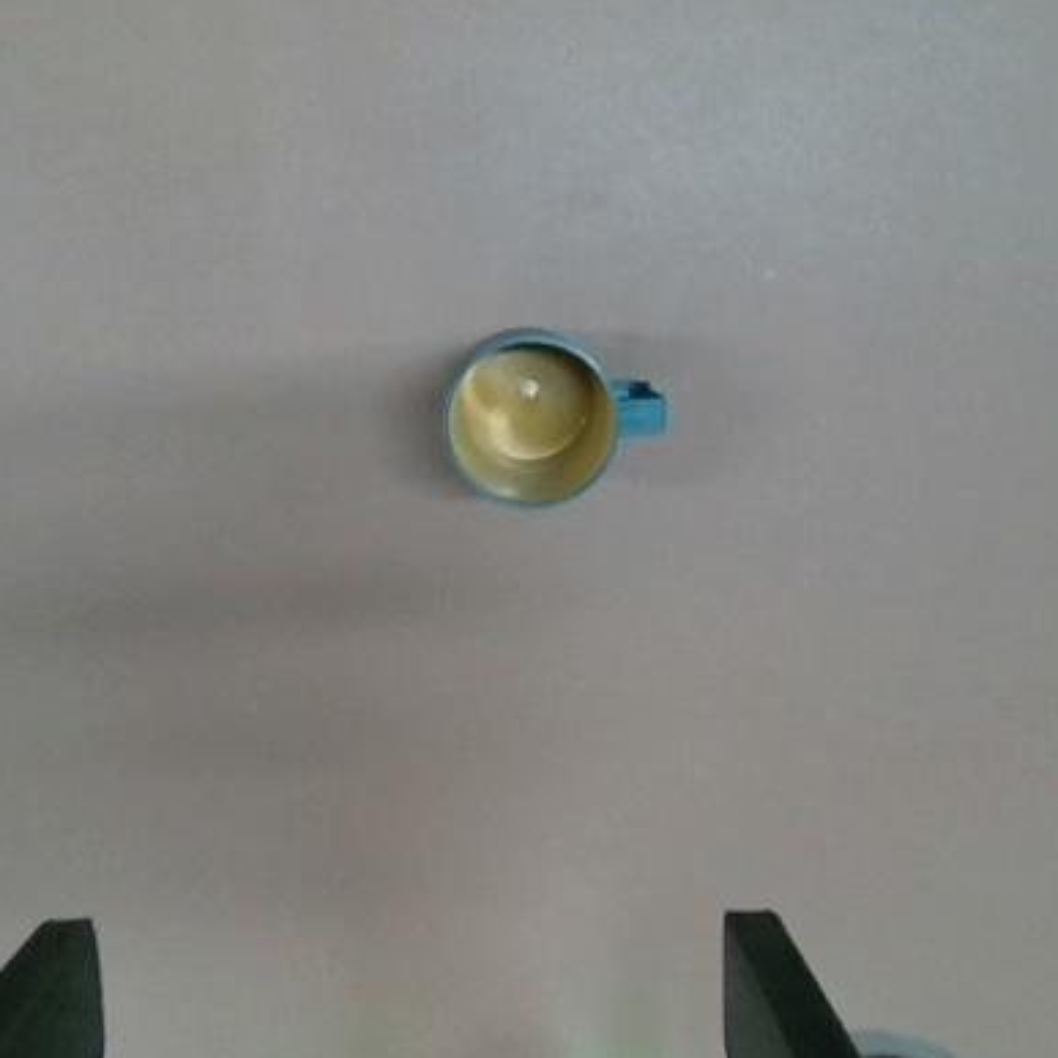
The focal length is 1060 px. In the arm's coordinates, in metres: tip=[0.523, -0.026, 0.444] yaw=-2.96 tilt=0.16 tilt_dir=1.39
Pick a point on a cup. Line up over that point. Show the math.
Cup: at (539, 419)
Where the gripper would land: (498, 452)
Offset right in the picture ≈ 0.023 m
Offset up in the picture ≈ 0.018 m
Picture right, in the arm's axes = (cos(yaw), sin(yaw)) = (cos(-2.96), sin(-2.96)) = (-0.984, -0.181)
Picture up, in the arm's axes = (-sin(yaw), cos(yaw)) = (0.181, -0.984)
Move = offset right * picture right + offset up * picture up = 0.023 * (-0.984, -0.181) + 0.018 * (0.181, -0.984) = (-0.019, -0.022) m
New position = tip + move = (0.523, -0.026) + (-0.019, -0.022) = (0.504, -0.048) m
Distance to move = sqrt((-0.019)^2 + (-0.022)^2) = 0.029 m
Lined up already (within 0.02 m)? 0.029 >= 0.02, so no
